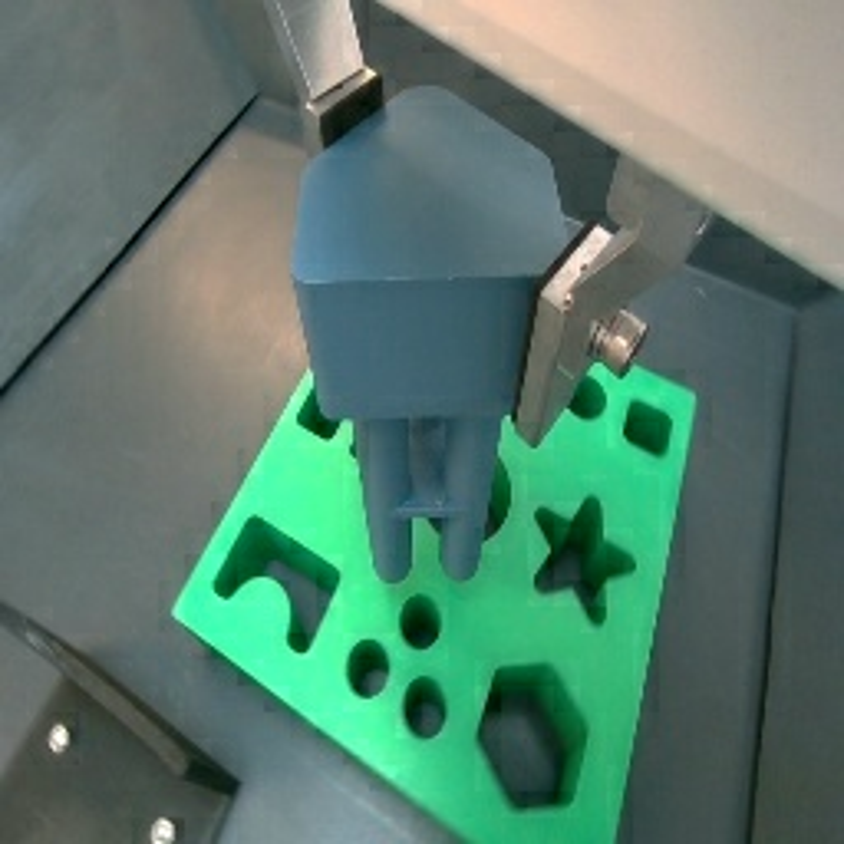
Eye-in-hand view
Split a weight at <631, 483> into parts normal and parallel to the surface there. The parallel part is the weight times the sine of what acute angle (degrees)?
0 degrees

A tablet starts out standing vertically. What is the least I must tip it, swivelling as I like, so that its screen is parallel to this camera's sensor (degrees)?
57 degrees

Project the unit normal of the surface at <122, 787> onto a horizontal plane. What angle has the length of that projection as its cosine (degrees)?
87 degrees

